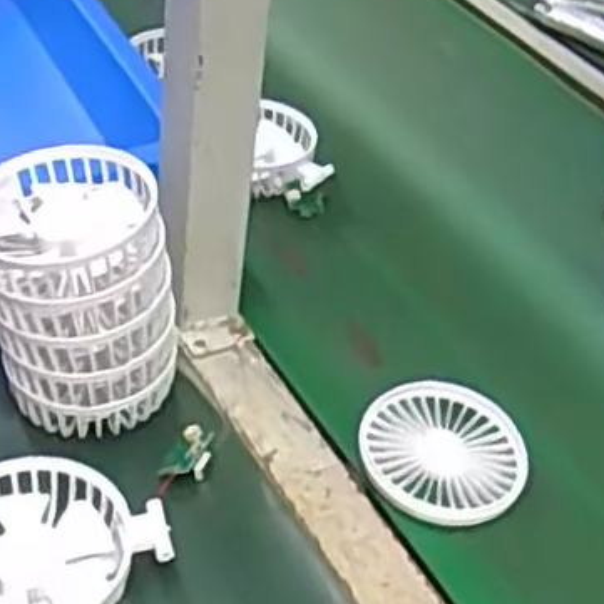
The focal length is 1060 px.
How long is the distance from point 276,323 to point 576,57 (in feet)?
1.406

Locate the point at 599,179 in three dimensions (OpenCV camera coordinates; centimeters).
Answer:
(22.1, -9.1, 77.9)

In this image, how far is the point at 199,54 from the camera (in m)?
0.501

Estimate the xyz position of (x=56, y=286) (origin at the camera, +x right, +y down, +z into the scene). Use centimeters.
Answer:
(-11.6, -0.8, 50.2)

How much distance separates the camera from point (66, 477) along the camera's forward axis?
509 mm

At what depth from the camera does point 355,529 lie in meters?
0.532

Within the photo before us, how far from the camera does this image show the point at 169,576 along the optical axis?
1.672 feet

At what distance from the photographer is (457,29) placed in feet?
3.017

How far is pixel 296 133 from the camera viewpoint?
0.750m

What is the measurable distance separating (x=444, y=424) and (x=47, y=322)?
22.7cm

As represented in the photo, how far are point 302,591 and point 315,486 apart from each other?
63 millimetres

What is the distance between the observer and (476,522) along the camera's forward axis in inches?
21.25

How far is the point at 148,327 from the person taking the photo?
1.736 feet

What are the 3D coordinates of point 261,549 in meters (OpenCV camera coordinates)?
(-0.019, 0.118, 0.519)

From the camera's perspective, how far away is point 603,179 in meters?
0.780
